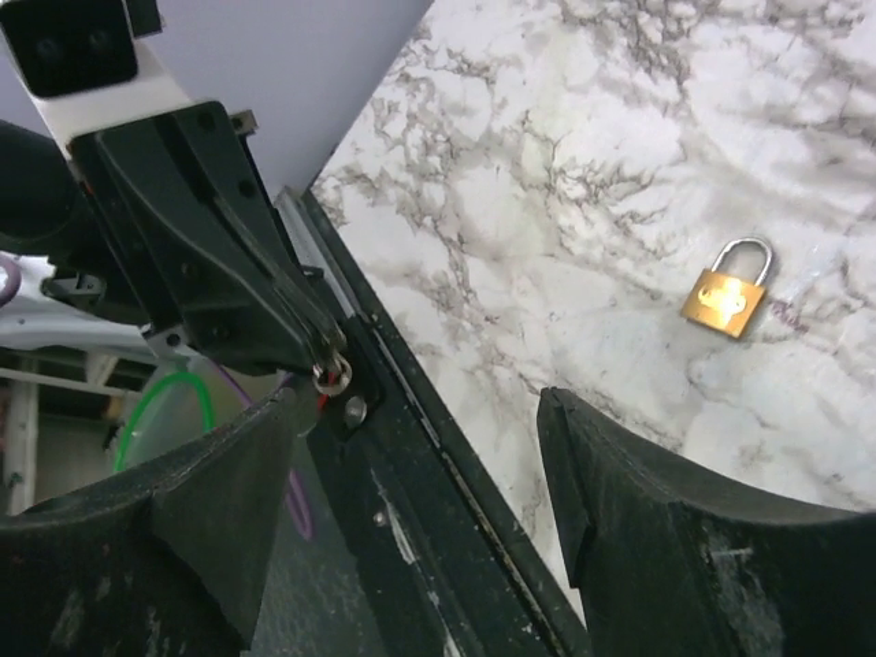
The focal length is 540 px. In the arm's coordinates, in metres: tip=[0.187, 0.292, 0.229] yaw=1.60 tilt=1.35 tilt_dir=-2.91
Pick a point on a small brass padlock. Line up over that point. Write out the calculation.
Small brass padlock: pixel (722, 301)
Going straight down, the gripper lands at: (693, 479)
Gap right in the image ≈ 0.038 m
Gap up in the image ≈ 0.093 m
Image right, in the arm's axes = (cos(yaw), sin(yaw)) = (cos(1.60), sin(1.60)) = (-0.029, 1.000)
Image up, in the arm's axes = (-sin(yaw), cos(yaw)) = (-1.000, -0.029)
Move = gap right · image right + gap up · image up = 0.038 · (-0.029, 1.000) + 0.093 · (-1.000, -0.029) = (-0.094, 0.035) m
Target = tip + move = (0.187, 0.292) + (-0.094, 0.035) = (0.093, 0.327) m
Length of the move = √((-0.094)² + 0.035²) = 0.100 m
Lined up already (within 0.02 m)? 0.100 ≥ 0.02, so no
